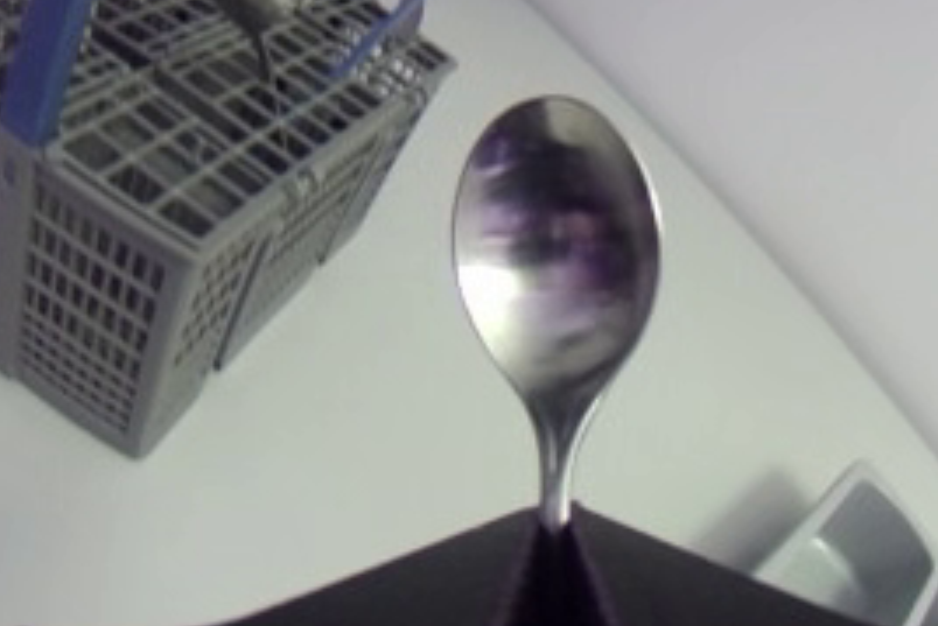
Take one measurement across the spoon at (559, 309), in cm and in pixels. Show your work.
Actual size ≈ 2.4 cm
Opposite edges: (482, 337), (657, 274)
Apparent size = √((657 - 482)² + (337 - 274)²) = 186 px
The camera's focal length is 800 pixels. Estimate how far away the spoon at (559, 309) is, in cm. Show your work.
Depth = focal length · actual size / apparent size = 800 · 2.4 / 186 = 10.3 cm
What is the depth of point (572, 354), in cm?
10.1
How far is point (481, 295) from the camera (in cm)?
10.1
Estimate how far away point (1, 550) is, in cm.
22.0
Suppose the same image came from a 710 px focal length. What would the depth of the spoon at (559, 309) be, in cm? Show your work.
Depth = focal length · actual size / apparent size = 710 · 2.4 / 186 = 9.2 cm
